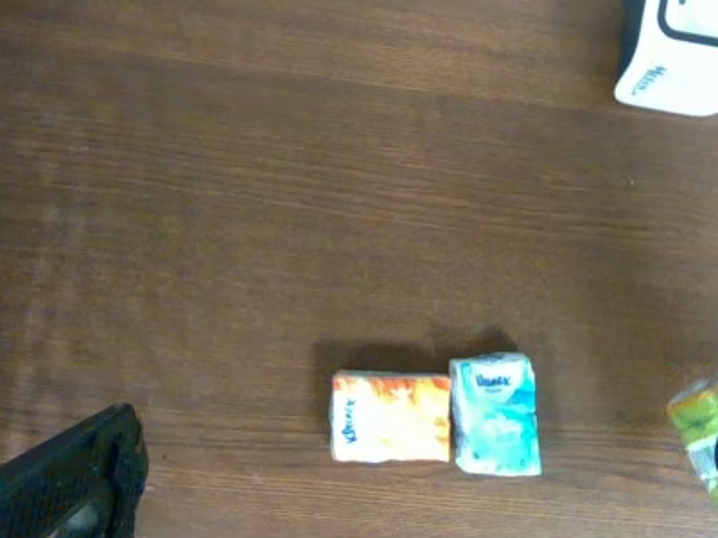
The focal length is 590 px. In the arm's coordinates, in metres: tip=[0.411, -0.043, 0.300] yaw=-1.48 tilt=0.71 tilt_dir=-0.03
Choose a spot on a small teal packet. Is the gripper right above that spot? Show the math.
Small teal packet: pixel (492, 379)
Where the gripper would land: (391, 390)
Error right in the image ≈ 0.064 m
Error up in the image ≈ 0.007 m
Image right, in the arm's axes = (cos(yaw), sin(yaw)) = (cos(-1.48), sin(-1.48)) = (0.091, -0.996)
Image up, in the arm's axes = (-sin(yaw), cos(yaw)) = (0.996, 0.091)
Move = error right × image right + error up × image up = 0.064 × (0.091, -0.996) + 0.007 × (0.996, 0.091) = (0.013, -0.063) m
Goal = tip + move = (0.411, -0.043) + (0.013, -0.063) = (0.424, -0.106) m
Length of the move = √(0.013² + (-0.063)²) = 0.064 m
Lined up (within 0.02 m)? 0.064 ≥ 0.02, so no
